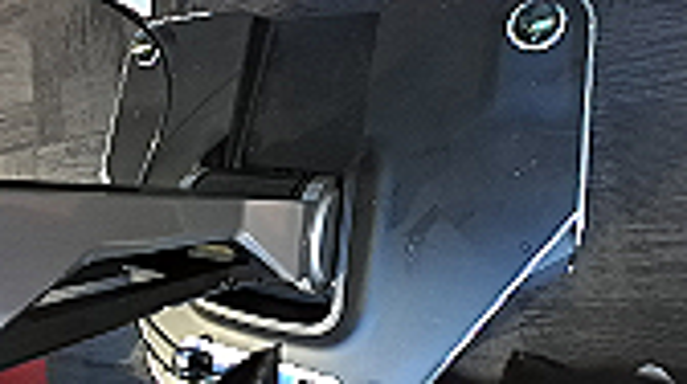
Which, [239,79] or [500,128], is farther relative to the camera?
[239,79]

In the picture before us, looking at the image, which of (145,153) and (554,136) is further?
(145,153)

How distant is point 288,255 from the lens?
328 millimetres

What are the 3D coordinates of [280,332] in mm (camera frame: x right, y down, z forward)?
(-63, 161, 417)

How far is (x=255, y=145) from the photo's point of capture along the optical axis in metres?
0.508

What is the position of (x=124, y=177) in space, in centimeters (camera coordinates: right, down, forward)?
(-32.3, -2.7, 55.0)

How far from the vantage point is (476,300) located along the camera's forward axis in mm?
366

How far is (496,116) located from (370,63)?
0.606ft

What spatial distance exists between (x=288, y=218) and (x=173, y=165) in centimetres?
28.1

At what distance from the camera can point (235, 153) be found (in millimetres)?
501

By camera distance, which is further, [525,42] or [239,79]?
[239,79]

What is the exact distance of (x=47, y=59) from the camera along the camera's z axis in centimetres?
105.0

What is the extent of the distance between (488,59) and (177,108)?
428mm

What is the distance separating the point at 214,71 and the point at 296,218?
0.311 m

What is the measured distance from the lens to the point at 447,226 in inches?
15.15

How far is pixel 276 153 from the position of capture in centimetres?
49.6

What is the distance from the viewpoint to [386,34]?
17.39 inches

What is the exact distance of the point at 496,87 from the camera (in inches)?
15.32

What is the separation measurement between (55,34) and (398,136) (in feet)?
3.808

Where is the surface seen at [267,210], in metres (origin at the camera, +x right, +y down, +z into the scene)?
(-0.054, 0.013, 0.296)

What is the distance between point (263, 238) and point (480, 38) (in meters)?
0.327
